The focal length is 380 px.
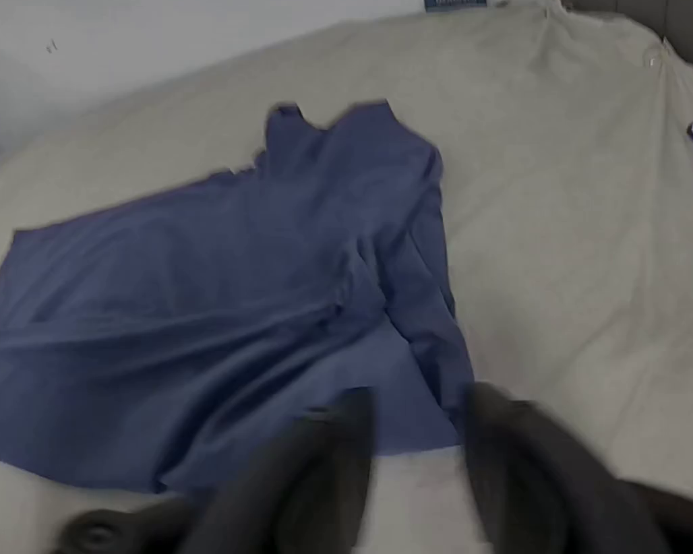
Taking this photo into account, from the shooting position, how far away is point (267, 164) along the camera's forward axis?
391 millimetres

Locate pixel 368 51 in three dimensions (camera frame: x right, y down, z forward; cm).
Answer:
(2.7, -41.7, 63.0)

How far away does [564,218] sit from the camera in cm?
26.4

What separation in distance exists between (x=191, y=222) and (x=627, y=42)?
26.20 inches

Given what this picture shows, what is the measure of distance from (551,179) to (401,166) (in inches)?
5.45

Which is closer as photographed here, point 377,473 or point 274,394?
point 377,473

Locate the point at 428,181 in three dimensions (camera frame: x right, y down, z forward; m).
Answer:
(0.070, -0.082, 0.318)

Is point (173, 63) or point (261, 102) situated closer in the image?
point (261, 102)

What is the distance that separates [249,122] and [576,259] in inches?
18.23

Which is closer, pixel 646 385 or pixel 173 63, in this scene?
pixel 646 385

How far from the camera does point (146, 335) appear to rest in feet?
0.905

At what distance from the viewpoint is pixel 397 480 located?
0.632 ft

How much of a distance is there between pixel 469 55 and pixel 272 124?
1.119 ft

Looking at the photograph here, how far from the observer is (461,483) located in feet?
0.595

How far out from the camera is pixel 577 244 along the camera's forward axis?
24.7cm

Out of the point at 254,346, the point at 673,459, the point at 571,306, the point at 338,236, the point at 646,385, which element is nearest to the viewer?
the point at 673,459

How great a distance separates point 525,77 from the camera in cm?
41.7

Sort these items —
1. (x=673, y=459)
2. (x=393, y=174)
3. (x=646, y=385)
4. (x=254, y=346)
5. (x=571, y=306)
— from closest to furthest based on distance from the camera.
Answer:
(x=673, y=459) < (x=646, y=385) < (x=571, y=306) < (x=254, y=346) < (x=393, y=174)

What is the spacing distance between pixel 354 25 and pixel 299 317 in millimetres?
876

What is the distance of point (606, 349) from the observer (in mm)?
196

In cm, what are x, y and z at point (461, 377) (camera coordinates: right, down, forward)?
(6.3, 5.9, 20.7)

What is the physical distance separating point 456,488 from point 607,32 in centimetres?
69.9

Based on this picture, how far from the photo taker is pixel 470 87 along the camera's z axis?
43.0cm
